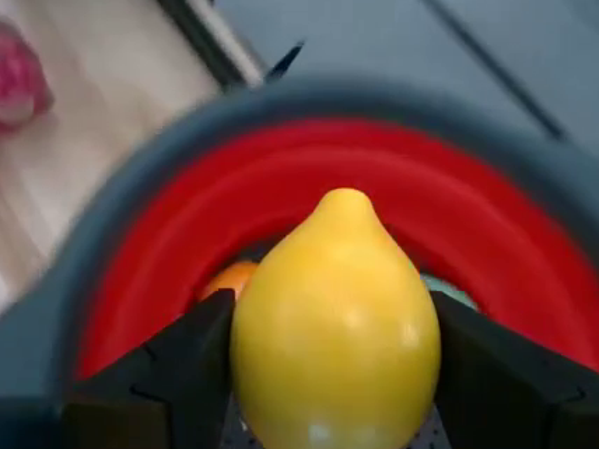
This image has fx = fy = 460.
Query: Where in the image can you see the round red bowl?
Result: 174,259
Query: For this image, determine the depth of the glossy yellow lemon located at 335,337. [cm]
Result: approximately 7.8 cm
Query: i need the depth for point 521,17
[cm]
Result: approximately 190.7 cm
